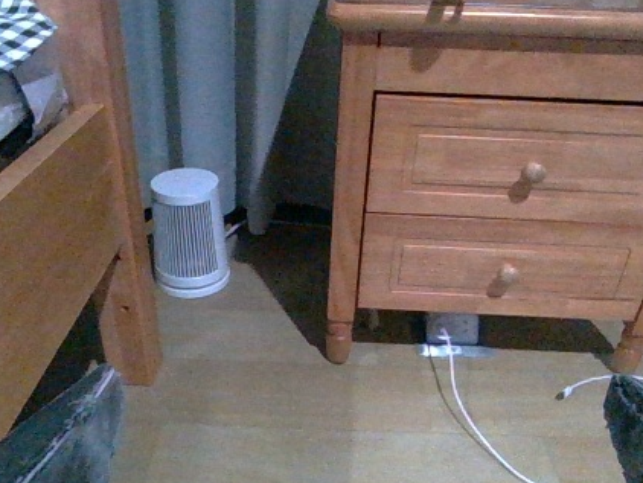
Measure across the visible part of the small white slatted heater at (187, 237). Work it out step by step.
Real span ≈ 21.0 cm
Edge pixels: (179, 170), (195, 297)
Span in pixels = √((195 - 179)² + (297 - 170)²) = 128 px
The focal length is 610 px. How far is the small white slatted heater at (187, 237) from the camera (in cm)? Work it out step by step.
Depth = focal length × real span / span in pixels = 610 × 21.0 / 128 = 100.1 cm
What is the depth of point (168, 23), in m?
1.016
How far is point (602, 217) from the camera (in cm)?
74.8
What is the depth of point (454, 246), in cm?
78.8
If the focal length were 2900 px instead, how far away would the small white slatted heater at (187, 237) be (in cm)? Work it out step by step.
Depth = focal length × real span / span in pixels = 2900 × 21.0 / 128 = 475.8 cm
